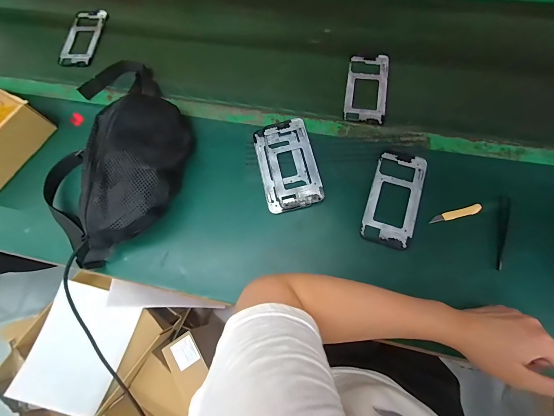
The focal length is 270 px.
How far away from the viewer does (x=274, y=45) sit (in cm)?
54.2

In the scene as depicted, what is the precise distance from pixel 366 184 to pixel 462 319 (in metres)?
0.221

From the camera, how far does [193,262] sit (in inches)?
17.39

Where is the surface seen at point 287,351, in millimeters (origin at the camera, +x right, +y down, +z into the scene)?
(8, 110, 206)

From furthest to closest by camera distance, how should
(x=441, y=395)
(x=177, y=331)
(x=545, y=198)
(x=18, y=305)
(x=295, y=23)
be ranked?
(x=18, y=305) → (x=177, y=331) → (x=295, y=23) → (x=441, y=395) → (x=545, y=198)

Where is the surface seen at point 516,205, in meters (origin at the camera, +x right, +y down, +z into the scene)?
(0.372, -0.005, 0.415)

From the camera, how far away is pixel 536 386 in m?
0.292

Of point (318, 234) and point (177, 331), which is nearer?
point (318, 234)

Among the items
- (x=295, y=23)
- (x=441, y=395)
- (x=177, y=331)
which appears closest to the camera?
(x=441, y=395)

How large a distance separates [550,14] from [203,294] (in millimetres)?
902

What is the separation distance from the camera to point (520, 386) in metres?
0.295

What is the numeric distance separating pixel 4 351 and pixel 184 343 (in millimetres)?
1081

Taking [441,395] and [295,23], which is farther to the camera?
[295,23]

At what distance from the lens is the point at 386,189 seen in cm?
43.1

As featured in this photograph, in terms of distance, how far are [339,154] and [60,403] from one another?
112.1 cm

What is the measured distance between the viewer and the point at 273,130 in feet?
1.565

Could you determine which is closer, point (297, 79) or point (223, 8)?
point (297, 79)

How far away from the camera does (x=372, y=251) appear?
1.395 feet

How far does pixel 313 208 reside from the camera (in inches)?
17.62

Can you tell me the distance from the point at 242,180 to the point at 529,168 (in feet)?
1.560

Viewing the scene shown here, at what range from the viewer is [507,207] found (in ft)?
1.365

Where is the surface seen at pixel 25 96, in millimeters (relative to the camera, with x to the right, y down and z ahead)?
(-503, -223, 536)

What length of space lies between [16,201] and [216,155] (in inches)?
14.84
